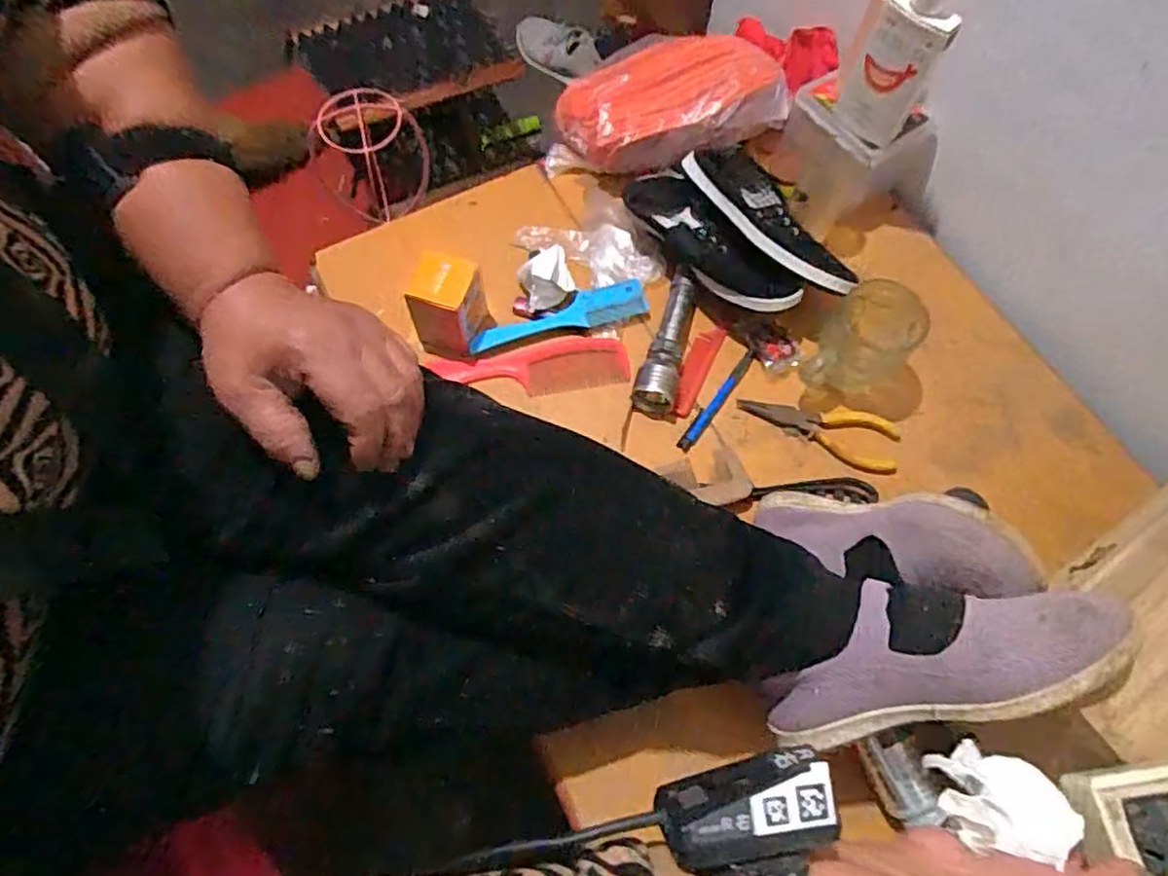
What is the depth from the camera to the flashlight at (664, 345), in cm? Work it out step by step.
Edges: (683, 272), (647, 416)
True size parallel to the image plane ≈ 14.6 cm
Size in the image = √((683 - 647)² + (416 - 272)²) = 148 px
Focal length ≈ 670 px
Depth = focal length × true size / size in the image = 670 × 14.6 / 148 = 66.1 cm
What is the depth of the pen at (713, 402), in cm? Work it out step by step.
Edges: (754, 350), (681, 450)
True size parallel to the image plane ≈ 12.1 cm
Size in the image = √((754 - 681)² + (450 - 350)²) = 124 px
Depth = focal length × true size / size in the image = 670 × 12.1 / 124 = 65.4 cm
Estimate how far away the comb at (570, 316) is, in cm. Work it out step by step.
Edges: (469, 343), (648, 303)
True size parallel to the image plane ≈ 18.3 cm
Size in the image = √((648 - 469)² + (343 - 303)²) = 183 px
Depth = focal length × true size / size in the image = 670 × 18.3 / 183 = 67.0 cm
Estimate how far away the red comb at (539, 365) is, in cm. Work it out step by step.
Edges: (434, 373), (622, 344)
True size parallel to the image plane ≈ 18.6 cm
Size in the image = √((622 - 434)² + (373 - 344)²) = 190 px
Depth = focal length × true size / size in the image = 670 × 18.6 / 190 = 65.6 cm
